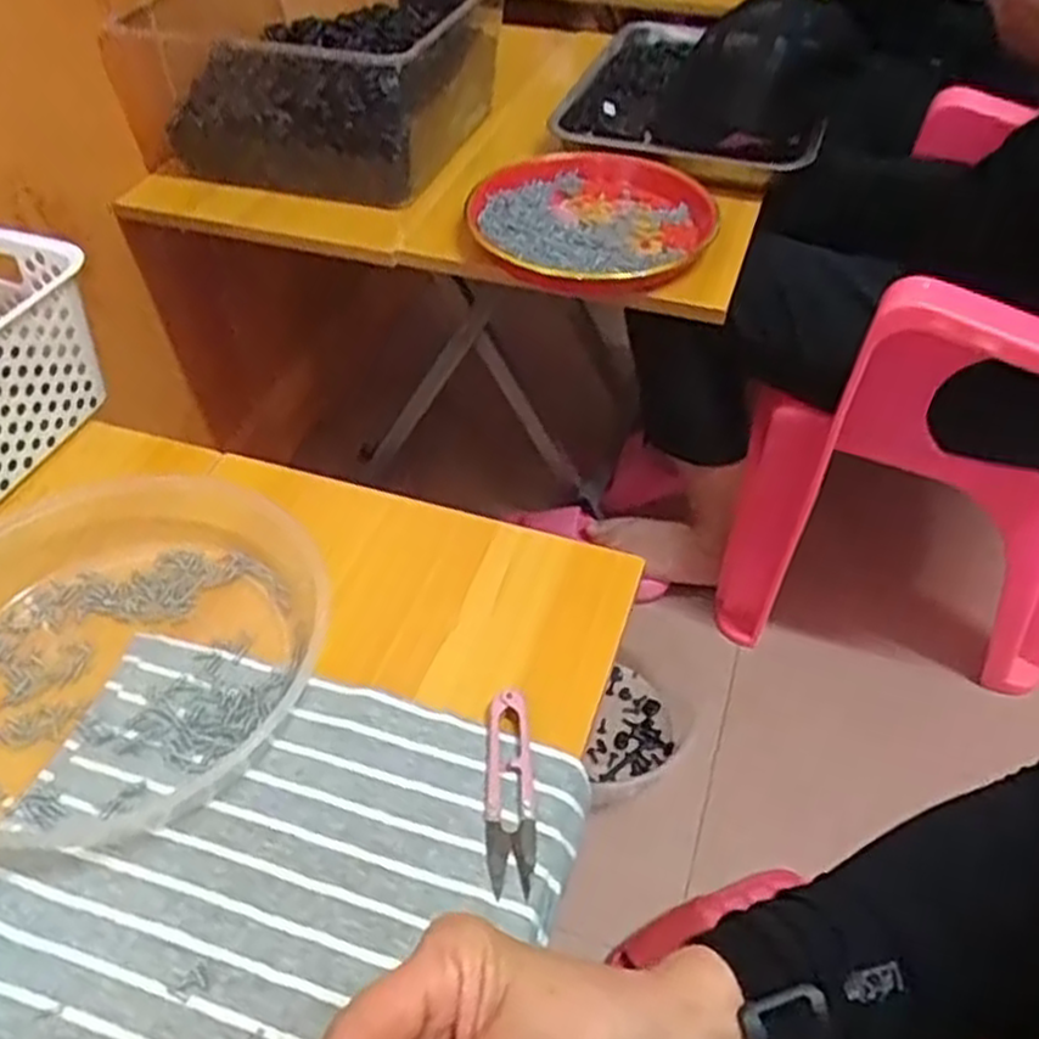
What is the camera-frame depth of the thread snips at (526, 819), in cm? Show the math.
Opposite edges: (515, 691), (525, 899)
True size parallel to the image plane ≈ 10.1 cm
Size in the image = √((525 - 515)² + (899 - 691)²) = 208 px
Focal length ≈ 900 px
Depth = focal length · true size / size in the image = 900 · 10.1 / 208 = 43.7 cm
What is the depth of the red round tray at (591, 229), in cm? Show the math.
Opposite edges: (464, 219), (718, 219)
True size parallel to the image plane ≈ 22.7 cm
Size in the image = 718 - 464 = 254 px
Depth = focal length · true size / size in the image = 900 · 22.7 / 254 = 80.4 cm
